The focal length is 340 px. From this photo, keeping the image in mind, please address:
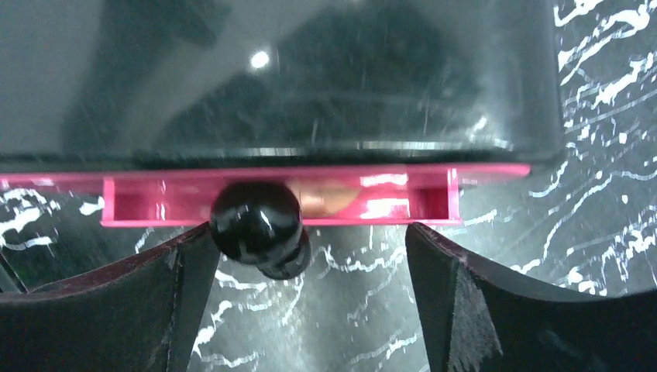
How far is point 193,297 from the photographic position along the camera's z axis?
11.9 cm

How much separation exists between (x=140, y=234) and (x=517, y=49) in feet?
0.908

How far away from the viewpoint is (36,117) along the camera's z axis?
97mm

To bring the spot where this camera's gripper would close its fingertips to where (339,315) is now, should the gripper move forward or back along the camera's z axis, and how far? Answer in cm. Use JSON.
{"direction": "forward", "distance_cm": 10.9}

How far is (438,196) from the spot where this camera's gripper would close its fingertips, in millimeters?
67

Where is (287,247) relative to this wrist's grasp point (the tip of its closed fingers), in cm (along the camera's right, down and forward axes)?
(-0.6, 0.1, -3.9)

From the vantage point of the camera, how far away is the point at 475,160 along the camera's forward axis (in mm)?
96

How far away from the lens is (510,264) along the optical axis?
26.0 cm

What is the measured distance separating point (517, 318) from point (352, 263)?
202 millimetres

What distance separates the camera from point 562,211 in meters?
0.262

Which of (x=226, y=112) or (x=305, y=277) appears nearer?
(x=226, y=112)

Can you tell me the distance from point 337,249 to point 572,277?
0.184 meters

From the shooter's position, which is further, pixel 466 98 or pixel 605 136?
pixel 605 136

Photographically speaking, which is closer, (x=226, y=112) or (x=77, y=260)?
(x=226, y=112)

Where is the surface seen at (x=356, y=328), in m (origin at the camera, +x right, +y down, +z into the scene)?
(0.021, 0.107, 0.257)

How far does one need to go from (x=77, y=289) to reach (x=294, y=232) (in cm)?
5.8

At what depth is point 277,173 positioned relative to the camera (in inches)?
4.21

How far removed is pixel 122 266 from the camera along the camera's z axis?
0.093 meters

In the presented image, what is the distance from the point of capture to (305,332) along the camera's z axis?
25.8 cm

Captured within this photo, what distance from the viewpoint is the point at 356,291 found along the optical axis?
0.260 meters

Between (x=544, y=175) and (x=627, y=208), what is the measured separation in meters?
0.070

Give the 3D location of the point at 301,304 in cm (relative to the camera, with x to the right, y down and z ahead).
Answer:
(-2.1, 8.9, 26.0)

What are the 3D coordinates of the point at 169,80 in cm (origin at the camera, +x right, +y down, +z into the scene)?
(-4.6, -3.1, 9.6)

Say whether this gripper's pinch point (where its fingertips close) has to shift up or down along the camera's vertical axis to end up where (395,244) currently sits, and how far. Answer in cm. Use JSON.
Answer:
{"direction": "down", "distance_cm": 2.5}

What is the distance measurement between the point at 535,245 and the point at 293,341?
0.203m
